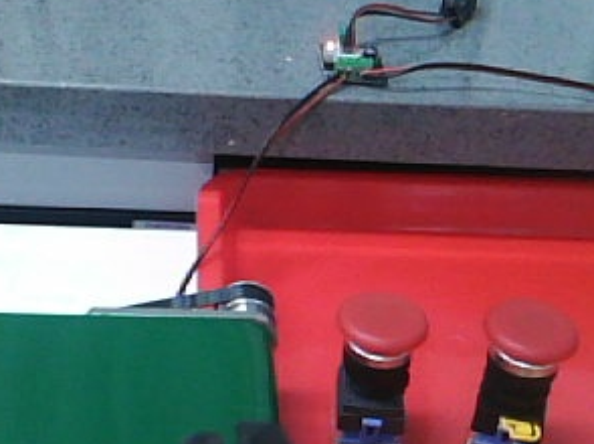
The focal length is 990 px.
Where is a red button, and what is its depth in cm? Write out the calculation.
Pixel: (534, 331)
Endpoints: (487, 331), (576, 331)
Apparent size = 576 − 487 = 89 px
Real size ≈ 3.6 cm
Distance from the camera = focal length × real size / apparent size = 990 × 3.6 / 89 = 40.0 cm
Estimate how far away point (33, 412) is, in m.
0.370
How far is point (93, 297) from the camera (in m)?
0.544
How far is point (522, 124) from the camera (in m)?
0.557
